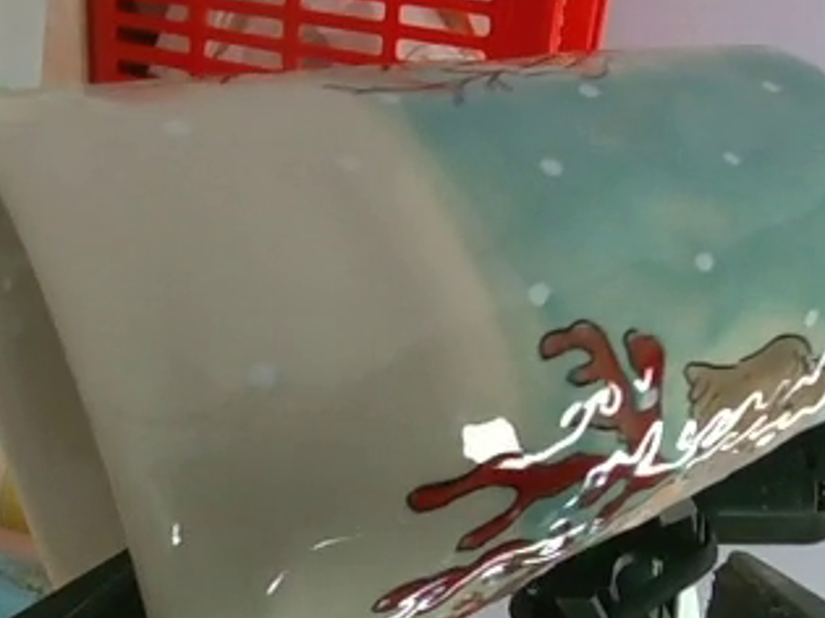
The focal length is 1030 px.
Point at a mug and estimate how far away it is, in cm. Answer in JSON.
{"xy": [352, 344], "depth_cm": 11.6}
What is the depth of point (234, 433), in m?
0.108
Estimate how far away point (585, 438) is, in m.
0.137
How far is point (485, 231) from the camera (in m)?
0.129
